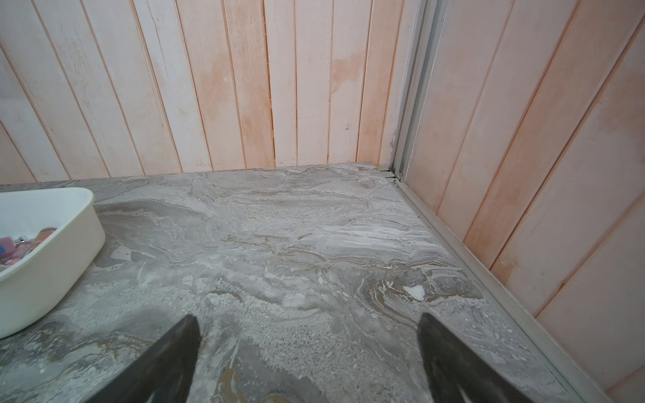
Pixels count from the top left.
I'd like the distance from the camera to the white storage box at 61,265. 22.8 centimetres
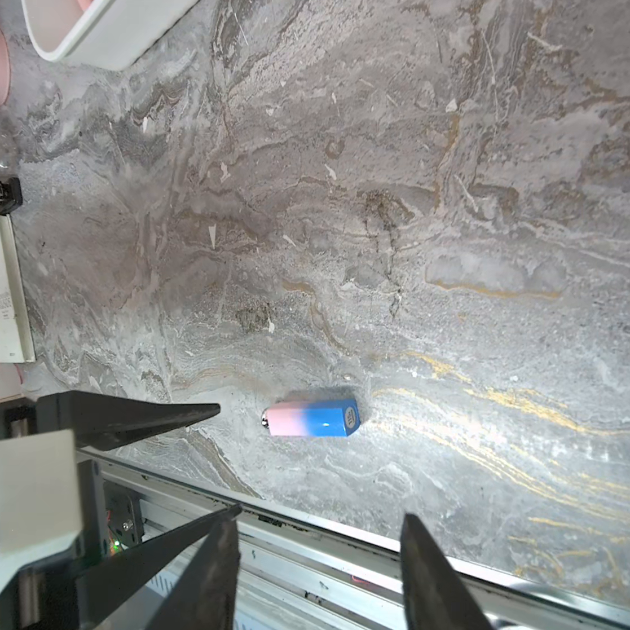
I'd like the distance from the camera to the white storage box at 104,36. 29.9 centimetres
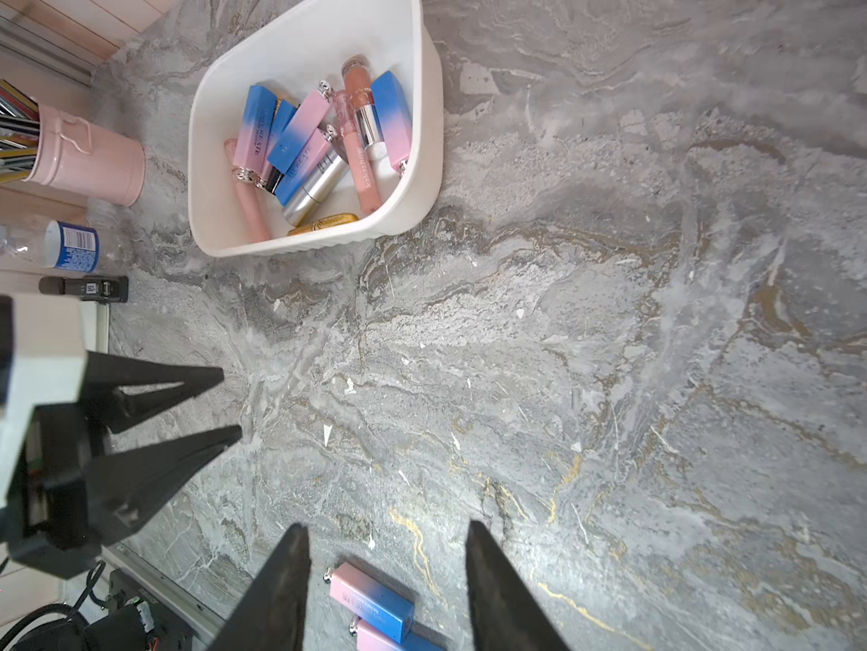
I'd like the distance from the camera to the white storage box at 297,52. 32.7 centimetres
